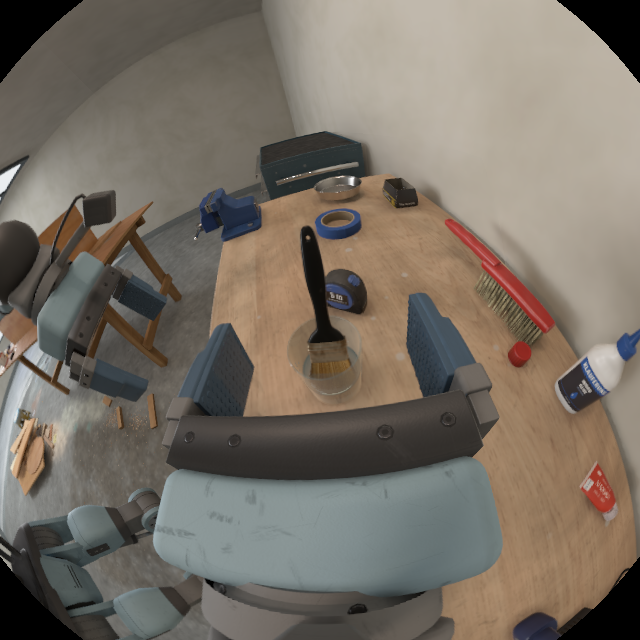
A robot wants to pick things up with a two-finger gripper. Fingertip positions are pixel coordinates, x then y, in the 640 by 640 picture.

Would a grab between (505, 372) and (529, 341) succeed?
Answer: No

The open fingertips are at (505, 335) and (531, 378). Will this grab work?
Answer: Yes

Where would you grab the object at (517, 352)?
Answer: [[506, 344], [529, 369]]

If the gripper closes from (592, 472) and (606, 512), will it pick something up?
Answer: No

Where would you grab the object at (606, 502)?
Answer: [[590, 513], [609, 480]]

